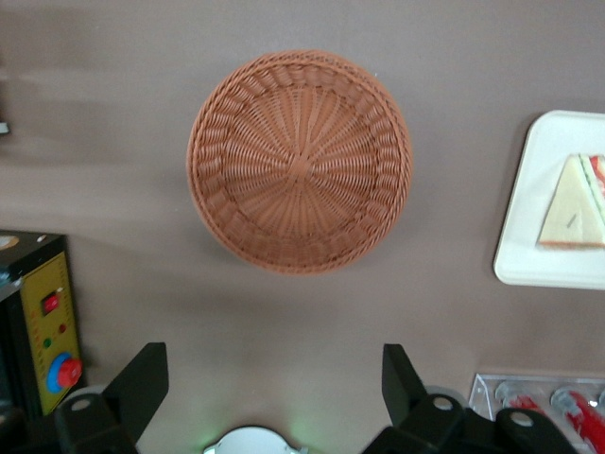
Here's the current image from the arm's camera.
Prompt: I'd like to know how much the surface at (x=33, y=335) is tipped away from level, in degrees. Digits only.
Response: 88

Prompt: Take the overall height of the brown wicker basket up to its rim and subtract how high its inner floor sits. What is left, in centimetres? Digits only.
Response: 4.9

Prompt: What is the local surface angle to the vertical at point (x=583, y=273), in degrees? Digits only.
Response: 86

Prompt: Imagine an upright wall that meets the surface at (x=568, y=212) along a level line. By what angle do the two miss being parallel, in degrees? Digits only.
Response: 89

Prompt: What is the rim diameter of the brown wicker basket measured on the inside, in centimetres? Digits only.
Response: 27.4

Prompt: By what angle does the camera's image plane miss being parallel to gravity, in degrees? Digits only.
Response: 72

